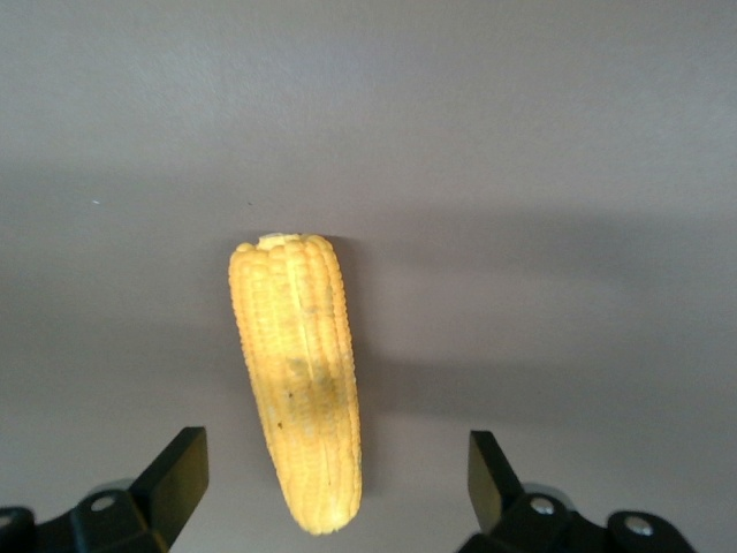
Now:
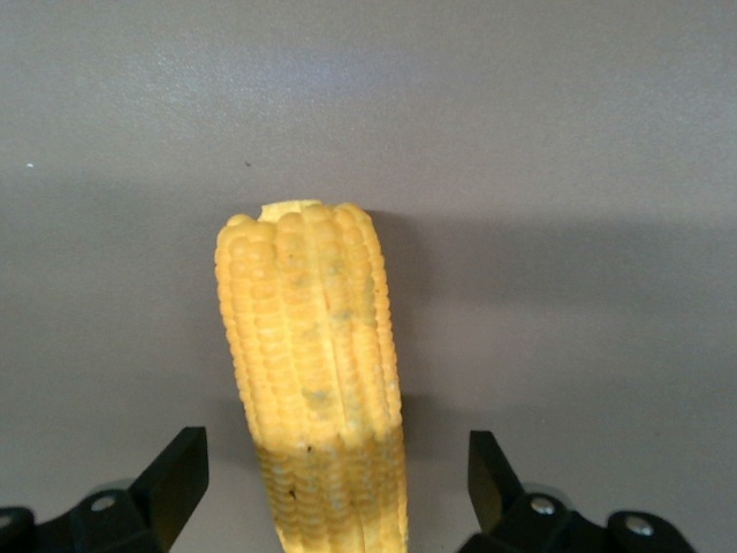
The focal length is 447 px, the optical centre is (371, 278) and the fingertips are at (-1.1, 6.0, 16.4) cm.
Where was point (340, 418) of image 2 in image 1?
[310, 376]
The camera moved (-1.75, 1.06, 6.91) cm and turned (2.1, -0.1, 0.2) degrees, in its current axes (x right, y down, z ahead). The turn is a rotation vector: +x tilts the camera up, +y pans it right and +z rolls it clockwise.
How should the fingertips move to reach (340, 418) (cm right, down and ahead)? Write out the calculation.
Match in image 1: (310, 376)
Lens distortion: small
With the camera's turn undone = (310, 376) rotated by (-2.1, 0.1, -0.2) degrees = (311, 394)
Shift in x = 311 − 340 = -29 px
Pixels from centre = 311 − 371 = -60 px
Depth = (focal length × move right − pixels from centre × move ahead) / shift = (447 × (-1.75) − (-60) × 6.91) / (-29) = (-782.25 − (-414.6)) / (-29) = -367.65 / (-29) = 12.7 cm
Right of the camera = (x − centre x) × depth / focal length = (340 − 371) × 12.7 / 447 = -0.9 cm
Down from the camera = (y − centre y) × depth / focal length = (418 − 278) × 12.7 / 447 = 4.0 cm
From the fingertips = (right, down, depth) − fingertips = (-0.9, 4.0, 12.7) − (-1.1, 6.0, 16.4) = (0.2, -2.0, -3.7) cm
Would the fingertips close on that exact spot? no
